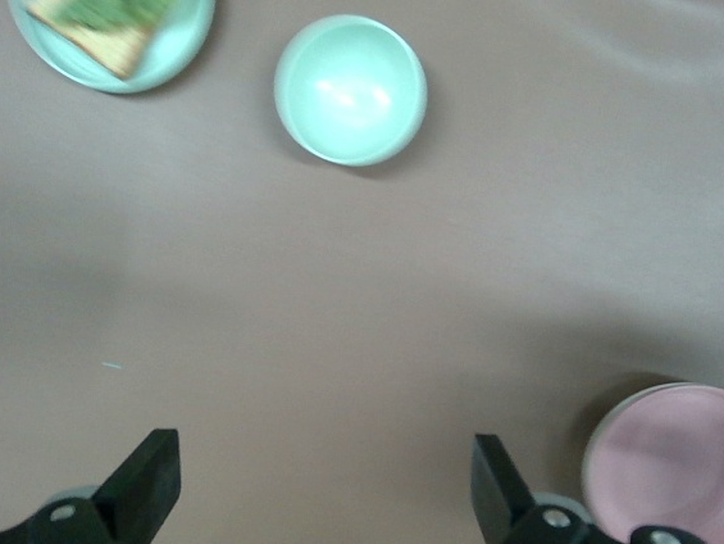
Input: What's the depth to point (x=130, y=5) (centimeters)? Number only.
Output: 48.0
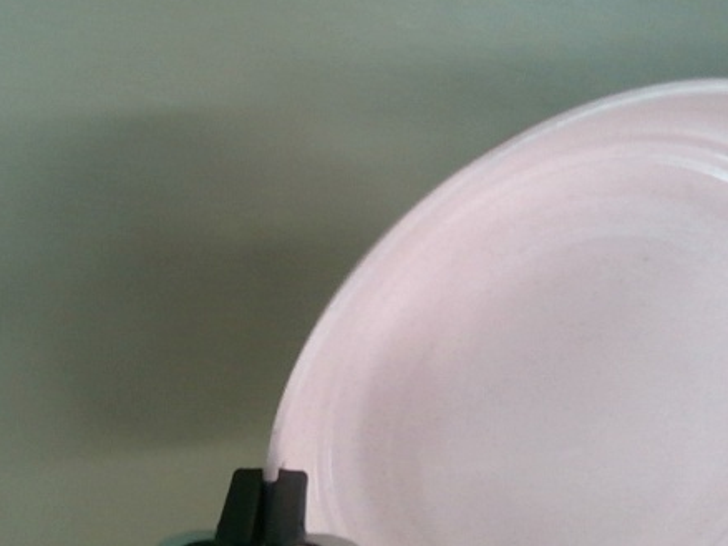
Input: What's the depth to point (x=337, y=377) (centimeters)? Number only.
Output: 15.3
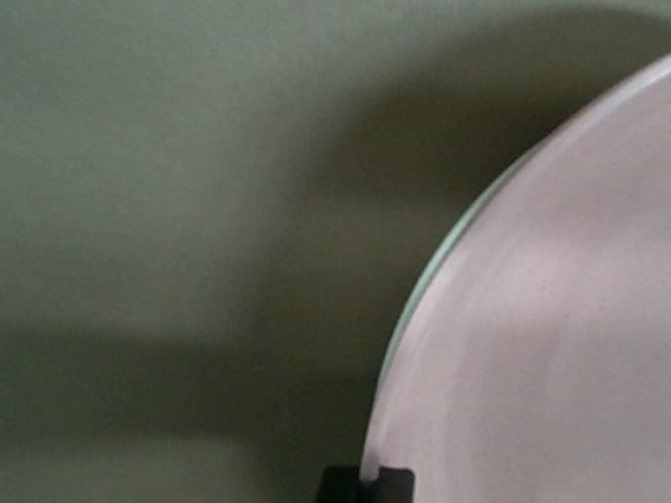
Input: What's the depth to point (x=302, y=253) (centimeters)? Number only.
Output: 20.5
